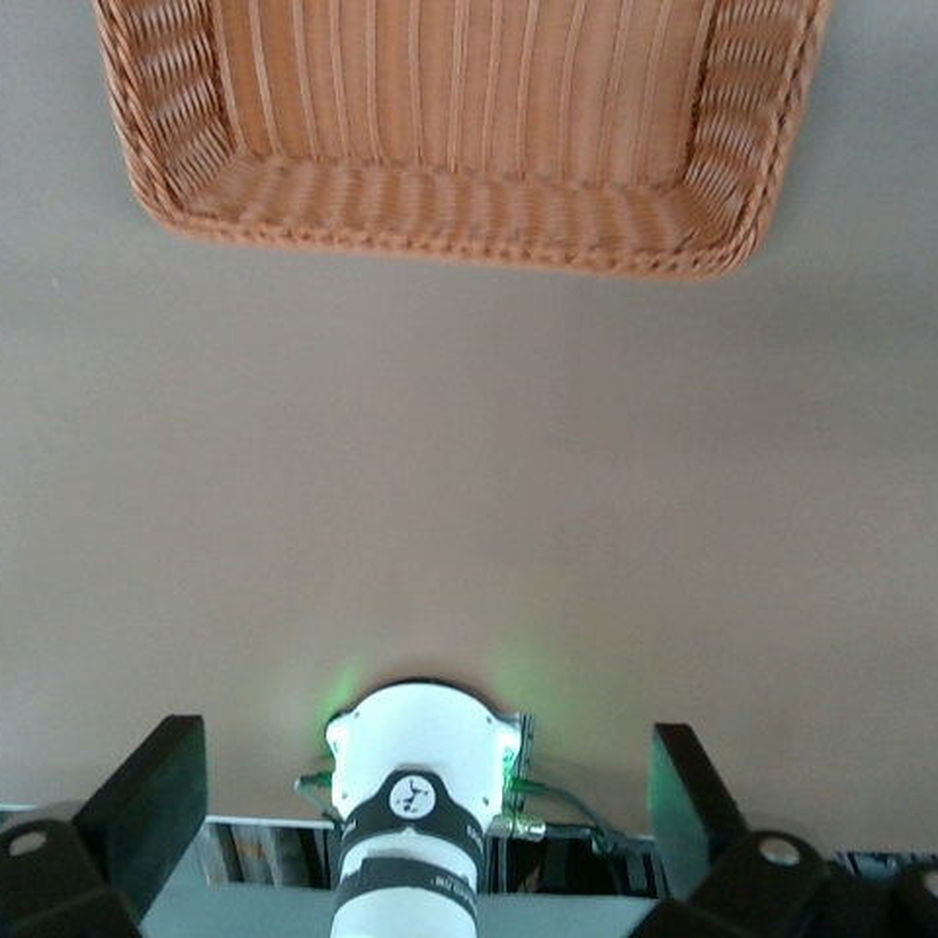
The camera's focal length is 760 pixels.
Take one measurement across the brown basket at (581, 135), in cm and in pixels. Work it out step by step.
Actual size ≈ 34.2 cm
Opposite edges: (122, 138), (792, 138)
Size in pixels = 792 - 122 = 670 px
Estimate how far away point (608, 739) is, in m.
0.736
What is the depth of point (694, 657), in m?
0.671
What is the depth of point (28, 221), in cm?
47.7
